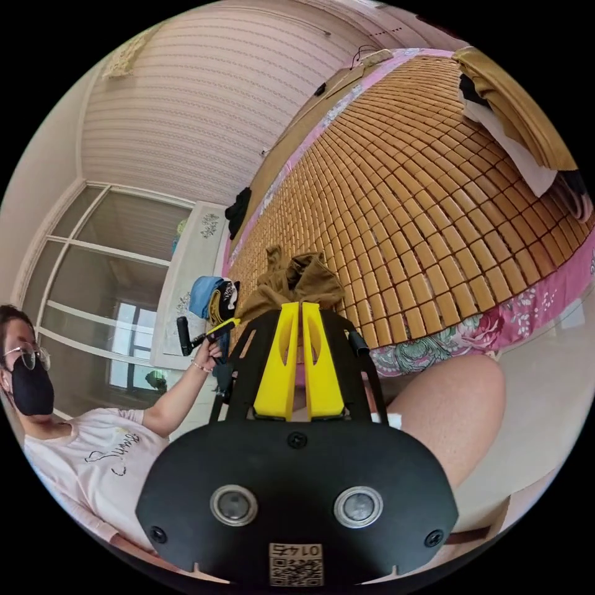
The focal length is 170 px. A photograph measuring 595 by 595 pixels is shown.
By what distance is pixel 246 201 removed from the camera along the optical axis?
1.373m

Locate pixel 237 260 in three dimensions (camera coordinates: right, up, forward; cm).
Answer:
(-44.7, 31.3, 118.4)

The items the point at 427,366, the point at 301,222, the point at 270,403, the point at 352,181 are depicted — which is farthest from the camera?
the point at 301,222

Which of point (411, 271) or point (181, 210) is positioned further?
point (181, 210)

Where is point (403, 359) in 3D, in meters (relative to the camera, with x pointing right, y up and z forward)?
(0.149, -0.080, 0.213)

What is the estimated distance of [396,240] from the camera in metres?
0.230

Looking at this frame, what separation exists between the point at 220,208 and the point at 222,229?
1.106ft

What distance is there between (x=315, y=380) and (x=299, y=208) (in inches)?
22.38

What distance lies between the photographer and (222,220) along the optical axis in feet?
5.654

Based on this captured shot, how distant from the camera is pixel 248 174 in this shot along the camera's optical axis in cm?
150.8

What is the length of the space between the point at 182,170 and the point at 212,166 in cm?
34.2

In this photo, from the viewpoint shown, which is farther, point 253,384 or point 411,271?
point 411,271

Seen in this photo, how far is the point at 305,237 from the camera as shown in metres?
0.452

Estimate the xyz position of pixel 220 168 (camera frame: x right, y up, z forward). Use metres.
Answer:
(-0.814, 1.408, 1.377)

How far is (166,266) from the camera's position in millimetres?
1348

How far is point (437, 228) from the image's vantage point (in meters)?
0.177

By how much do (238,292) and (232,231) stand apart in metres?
0.902

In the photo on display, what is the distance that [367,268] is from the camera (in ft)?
0.888

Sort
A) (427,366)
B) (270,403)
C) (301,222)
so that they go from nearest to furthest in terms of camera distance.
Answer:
(270,403)
(427,366)
(301,222)

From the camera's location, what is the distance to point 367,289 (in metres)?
0.265

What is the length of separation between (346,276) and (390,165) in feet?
0.796

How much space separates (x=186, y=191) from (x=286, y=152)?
1.426m
